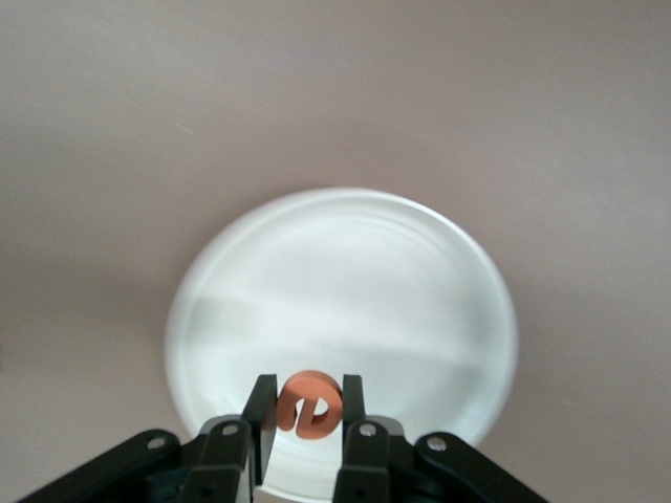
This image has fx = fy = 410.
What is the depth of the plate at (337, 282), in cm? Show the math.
True span ≈ 20.5 cm
Opposite edges: (172, 307), (514, 319)
Apparent span = sqrt((514 - 172)^2 + (319 - 307)^2) = 342 px
Depth = focal length * true span / apparent span = 410 * 20.5 / 342 = 24.6 cm
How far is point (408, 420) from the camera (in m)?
0.266
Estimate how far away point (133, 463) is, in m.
0.102
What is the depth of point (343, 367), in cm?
25.7
